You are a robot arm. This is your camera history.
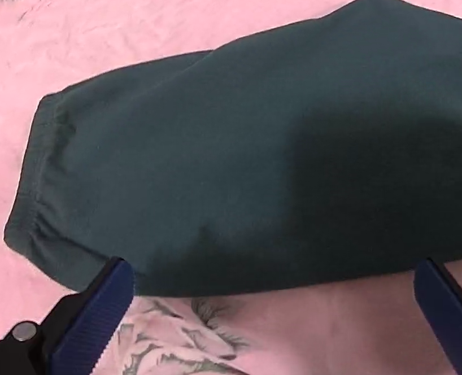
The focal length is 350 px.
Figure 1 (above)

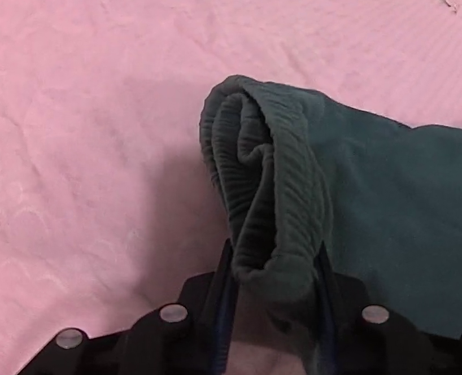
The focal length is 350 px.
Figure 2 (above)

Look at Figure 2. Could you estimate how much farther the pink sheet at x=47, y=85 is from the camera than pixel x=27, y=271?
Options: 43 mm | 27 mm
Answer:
43 mm
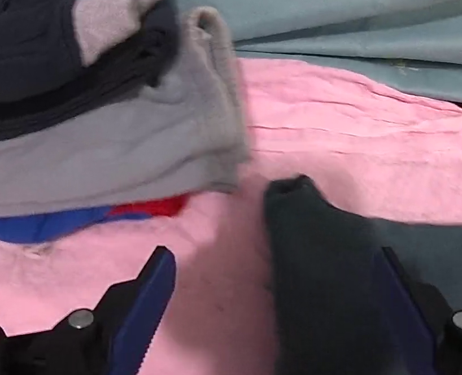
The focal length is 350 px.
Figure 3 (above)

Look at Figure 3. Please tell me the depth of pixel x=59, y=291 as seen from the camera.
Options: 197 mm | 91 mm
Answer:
197 mm
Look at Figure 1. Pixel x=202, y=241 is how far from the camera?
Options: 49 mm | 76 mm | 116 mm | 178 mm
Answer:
178 mm
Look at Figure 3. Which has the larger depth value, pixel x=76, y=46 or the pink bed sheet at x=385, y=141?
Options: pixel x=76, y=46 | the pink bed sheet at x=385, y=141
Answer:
the pink bed sheet at x=385, y=141
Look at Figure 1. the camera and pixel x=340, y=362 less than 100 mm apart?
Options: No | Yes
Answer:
No
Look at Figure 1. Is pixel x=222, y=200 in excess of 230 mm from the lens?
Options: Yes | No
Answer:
No
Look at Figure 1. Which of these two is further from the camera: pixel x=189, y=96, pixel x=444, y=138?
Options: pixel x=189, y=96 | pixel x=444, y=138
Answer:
pixel x=189, y=96
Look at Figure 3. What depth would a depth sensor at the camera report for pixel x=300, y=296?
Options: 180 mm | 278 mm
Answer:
180 mm
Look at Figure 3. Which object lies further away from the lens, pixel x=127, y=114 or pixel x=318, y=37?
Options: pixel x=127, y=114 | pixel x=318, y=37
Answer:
pixel x=318, y=37
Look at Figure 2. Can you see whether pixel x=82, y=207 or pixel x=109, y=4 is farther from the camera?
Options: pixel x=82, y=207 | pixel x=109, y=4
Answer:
pixel x=109, y=4
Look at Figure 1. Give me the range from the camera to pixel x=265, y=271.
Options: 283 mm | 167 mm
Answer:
167 mm
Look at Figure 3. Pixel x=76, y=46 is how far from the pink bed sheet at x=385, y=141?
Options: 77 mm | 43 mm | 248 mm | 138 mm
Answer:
248 mm
